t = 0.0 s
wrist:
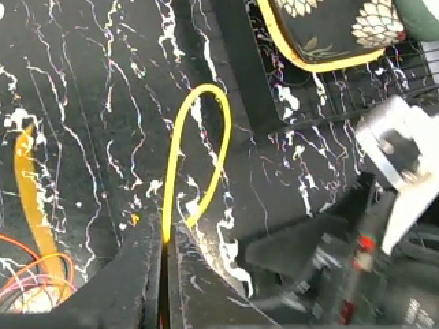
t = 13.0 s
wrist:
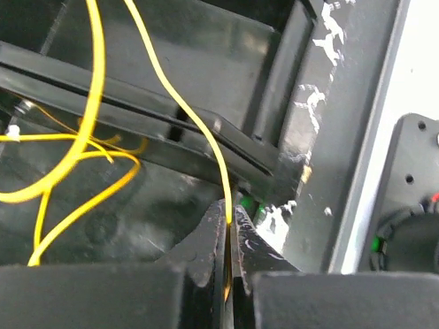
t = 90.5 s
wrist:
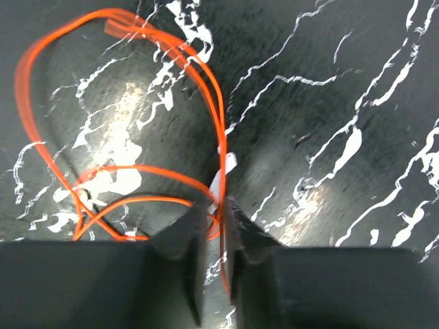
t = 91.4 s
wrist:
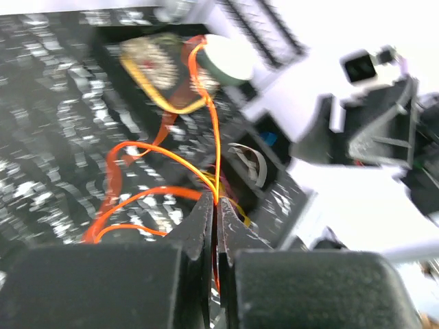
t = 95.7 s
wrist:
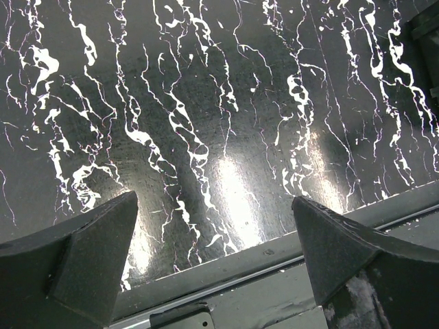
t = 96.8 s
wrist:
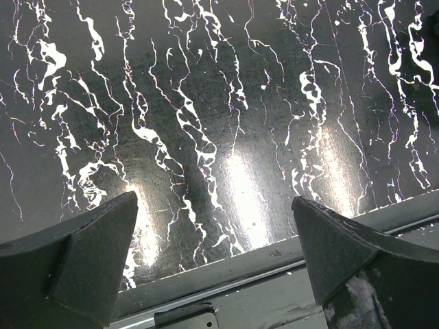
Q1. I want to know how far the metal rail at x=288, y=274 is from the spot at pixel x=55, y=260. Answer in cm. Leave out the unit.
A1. 31.9

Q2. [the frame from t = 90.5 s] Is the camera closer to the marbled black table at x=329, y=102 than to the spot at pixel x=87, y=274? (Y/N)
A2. N

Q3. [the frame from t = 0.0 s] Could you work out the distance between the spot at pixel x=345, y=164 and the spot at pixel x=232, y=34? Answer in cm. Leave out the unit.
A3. 21.4

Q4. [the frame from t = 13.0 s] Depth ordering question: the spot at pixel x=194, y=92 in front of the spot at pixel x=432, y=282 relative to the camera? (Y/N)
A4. N

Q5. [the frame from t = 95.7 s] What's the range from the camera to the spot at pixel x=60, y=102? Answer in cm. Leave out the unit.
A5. 31.6

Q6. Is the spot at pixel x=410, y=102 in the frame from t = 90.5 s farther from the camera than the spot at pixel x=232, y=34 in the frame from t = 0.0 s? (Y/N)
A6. N

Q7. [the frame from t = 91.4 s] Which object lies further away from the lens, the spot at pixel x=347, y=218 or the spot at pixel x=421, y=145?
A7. spot at pixel x=347, y=218

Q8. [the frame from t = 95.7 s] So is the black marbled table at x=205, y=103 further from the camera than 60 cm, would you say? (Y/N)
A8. N

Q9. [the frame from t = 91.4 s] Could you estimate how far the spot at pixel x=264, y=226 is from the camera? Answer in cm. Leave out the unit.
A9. 67.0

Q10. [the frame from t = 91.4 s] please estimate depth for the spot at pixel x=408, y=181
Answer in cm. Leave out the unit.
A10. 36.3

